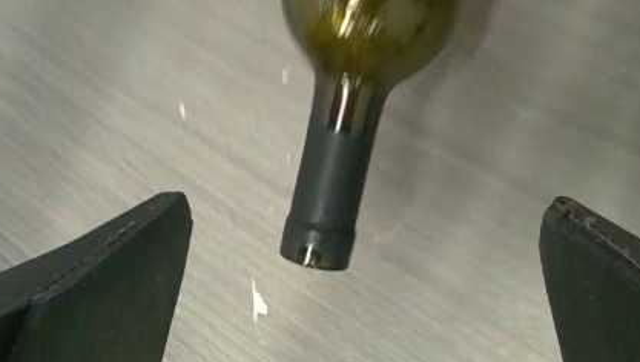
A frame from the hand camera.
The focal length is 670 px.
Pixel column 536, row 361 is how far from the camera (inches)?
12.4
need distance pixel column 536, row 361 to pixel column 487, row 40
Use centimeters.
15.8
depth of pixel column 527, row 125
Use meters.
0.317
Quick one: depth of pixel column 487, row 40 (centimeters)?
32.5
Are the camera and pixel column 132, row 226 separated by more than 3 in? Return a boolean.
true
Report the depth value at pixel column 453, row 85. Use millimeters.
332
